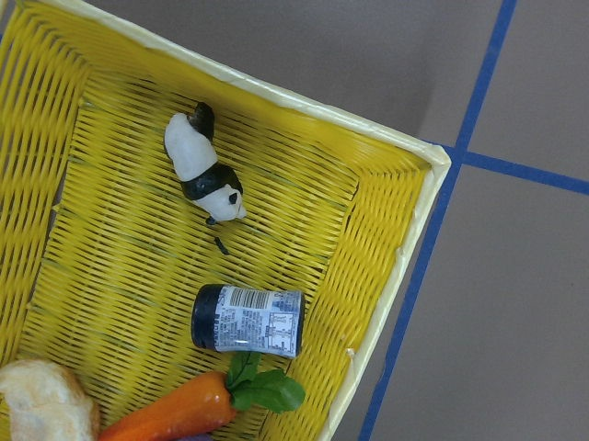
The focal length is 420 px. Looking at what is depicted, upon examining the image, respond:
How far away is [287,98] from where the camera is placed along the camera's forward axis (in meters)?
0.25

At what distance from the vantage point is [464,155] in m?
0.33

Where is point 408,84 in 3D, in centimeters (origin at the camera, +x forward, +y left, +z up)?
(31.5, -8.4, 10.0)

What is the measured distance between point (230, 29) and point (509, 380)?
0.36m

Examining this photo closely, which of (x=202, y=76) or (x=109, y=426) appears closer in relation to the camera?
(x=202, y=76)

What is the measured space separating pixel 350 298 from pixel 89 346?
0.722ft

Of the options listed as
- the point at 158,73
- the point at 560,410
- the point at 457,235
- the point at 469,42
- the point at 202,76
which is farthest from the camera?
the point at 560,410

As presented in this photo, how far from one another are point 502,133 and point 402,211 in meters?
0.12

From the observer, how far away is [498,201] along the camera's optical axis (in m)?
0.33

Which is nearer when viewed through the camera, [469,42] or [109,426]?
[469,42]

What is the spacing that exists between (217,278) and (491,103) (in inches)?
9.86

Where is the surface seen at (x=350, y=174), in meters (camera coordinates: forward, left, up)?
(0.315, -0.041, 0.033)

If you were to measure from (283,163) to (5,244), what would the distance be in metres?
0.21

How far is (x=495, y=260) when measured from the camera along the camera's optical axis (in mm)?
342

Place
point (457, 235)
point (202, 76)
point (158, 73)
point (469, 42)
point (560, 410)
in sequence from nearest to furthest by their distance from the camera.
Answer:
point (202, 76) → point (158, 73) → point (469, 42) → point (457, 235) → point (560, 410)

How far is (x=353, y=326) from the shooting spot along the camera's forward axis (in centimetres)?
29.3

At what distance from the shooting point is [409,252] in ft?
0.88

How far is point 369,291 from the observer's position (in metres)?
0.29

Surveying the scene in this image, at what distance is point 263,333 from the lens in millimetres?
298

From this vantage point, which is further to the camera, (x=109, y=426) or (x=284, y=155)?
(x=109, y=426)

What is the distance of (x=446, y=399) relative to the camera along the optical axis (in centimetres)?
36.8

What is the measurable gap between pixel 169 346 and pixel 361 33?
28.8cm

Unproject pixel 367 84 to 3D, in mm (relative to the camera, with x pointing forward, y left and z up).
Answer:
(315, -54, 100)
